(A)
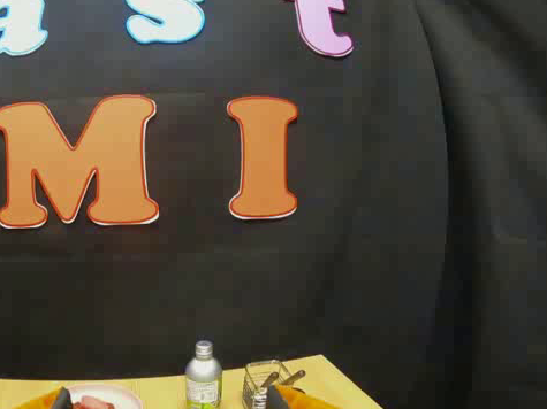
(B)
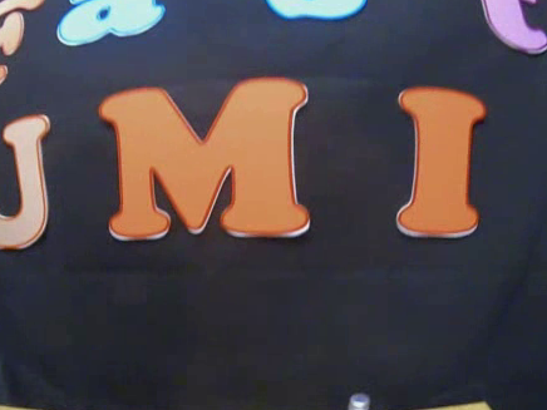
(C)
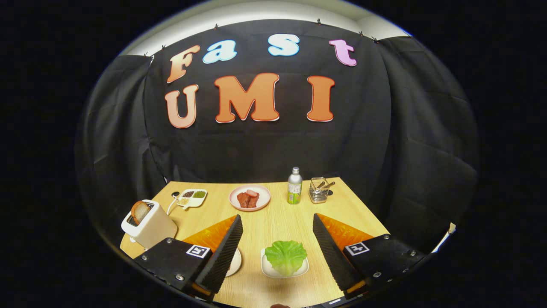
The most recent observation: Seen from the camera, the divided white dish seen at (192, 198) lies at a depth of 24.5 inches.
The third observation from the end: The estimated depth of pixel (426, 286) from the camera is 37.4 inches.
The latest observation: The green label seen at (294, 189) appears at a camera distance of 23.3 inches.
